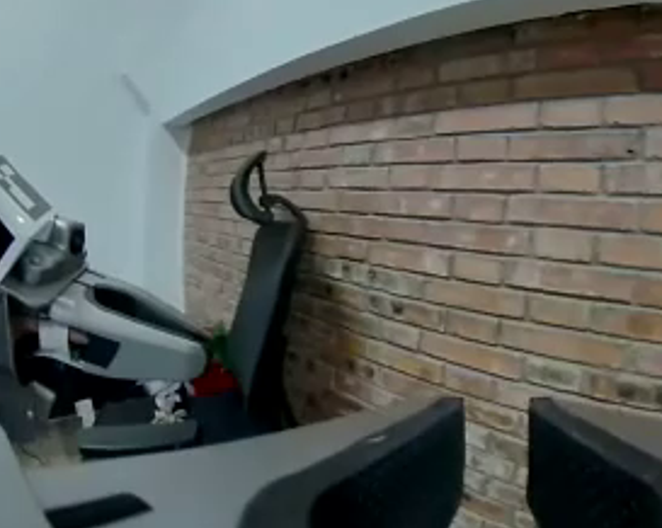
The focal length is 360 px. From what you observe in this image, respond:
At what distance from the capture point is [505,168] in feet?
2.001

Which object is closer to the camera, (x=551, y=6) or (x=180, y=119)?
(x=551, y=6)

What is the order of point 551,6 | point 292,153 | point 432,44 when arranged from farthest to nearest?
1. point 292,153
2. point 432,44
3. point 551,6

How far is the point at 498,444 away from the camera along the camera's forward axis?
0.664m

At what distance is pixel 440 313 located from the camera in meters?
0.754

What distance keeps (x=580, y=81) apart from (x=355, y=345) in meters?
0.810

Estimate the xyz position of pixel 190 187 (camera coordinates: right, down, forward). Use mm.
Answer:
(-717, -362, 1955)

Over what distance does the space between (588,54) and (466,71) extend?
0.861ft

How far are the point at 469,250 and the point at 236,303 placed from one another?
1069mm

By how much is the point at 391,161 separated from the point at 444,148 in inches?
6.06

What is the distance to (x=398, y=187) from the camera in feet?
2.718

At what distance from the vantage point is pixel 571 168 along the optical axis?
1.666 feet

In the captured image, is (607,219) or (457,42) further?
(457,42)

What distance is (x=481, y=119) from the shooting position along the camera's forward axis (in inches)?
25.41

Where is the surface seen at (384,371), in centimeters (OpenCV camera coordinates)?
(11.8, 26.3, 90.2)

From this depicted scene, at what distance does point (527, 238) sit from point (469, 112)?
0.291m

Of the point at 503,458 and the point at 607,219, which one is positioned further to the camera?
the point at 503,458

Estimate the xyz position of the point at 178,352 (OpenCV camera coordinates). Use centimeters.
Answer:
(-9.1, 5.1, 23.2)

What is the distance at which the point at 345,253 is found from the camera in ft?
3.241

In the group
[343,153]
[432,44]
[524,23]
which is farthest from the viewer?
[343,153]

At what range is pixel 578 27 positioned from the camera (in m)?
0.466

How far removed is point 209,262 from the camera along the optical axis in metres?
1.735

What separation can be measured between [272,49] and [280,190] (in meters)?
0.428
